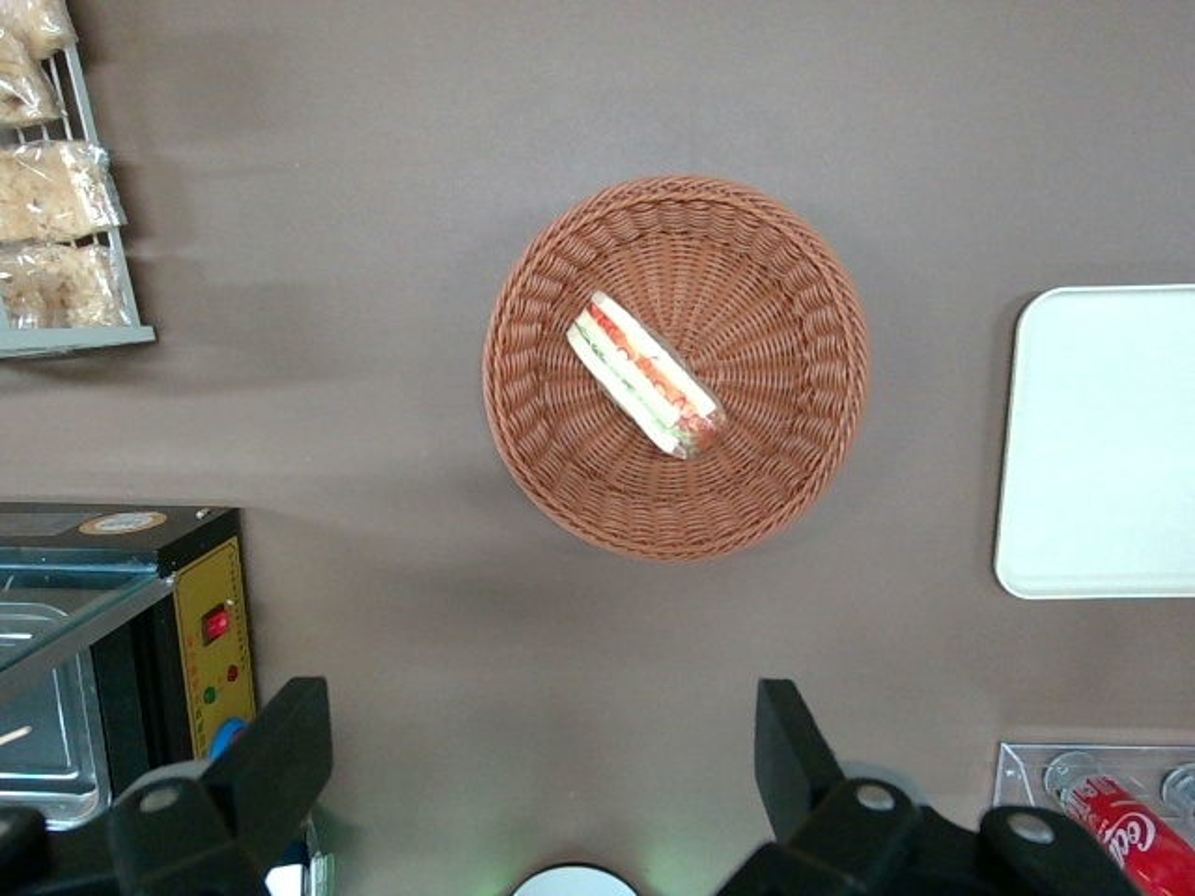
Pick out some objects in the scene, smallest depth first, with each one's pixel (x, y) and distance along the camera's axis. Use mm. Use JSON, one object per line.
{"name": "black yellow toaster oven", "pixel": [126, 630], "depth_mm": 513}
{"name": "packaged bread", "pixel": [639, 370], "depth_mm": 518}
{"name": "red soda can", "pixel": [1152, 854], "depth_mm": 552}
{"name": "packaged bread", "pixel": [51, 191], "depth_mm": 568}
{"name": "gray wire rack", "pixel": [64, 68], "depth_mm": 570}
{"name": "packaged bread", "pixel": [42, 286], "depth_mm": 577}
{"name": "brown wicker basket", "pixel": [759, 307], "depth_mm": 583}
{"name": "white tray", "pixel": [1098, 497], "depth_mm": 617}

